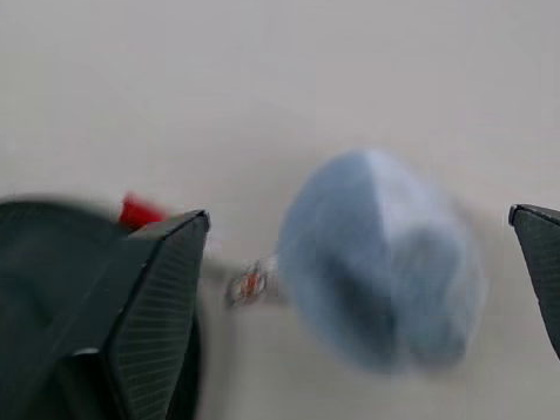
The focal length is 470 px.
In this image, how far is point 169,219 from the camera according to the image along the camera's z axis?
0.103 m

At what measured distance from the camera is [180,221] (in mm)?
98

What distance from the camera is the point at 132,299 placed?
2.71 inches

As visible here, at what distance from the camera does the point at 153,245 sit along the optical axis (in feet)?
0.263

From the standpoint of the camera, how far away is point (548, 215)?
0.304 feet

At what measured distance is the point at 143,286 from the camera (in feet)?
0.236

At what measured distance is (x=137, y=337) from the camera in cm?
7.0

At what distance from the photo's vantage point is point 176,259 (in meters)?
0.088
